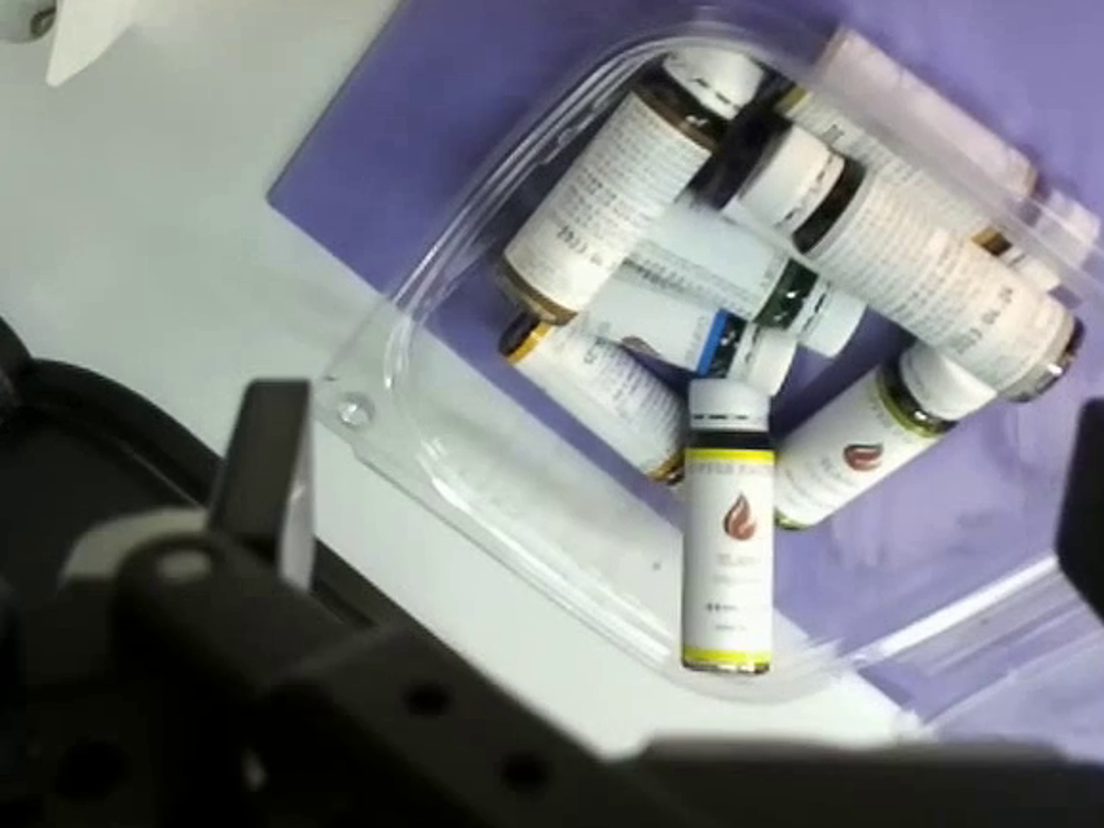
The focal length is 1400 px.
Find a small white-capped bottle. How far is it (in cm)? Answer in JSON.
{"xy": [726, 488], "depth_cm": 37.8}
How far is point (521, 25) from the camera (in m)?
0.360
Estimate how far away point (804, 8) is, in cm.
32.7
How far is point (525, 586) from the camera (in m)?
0.499
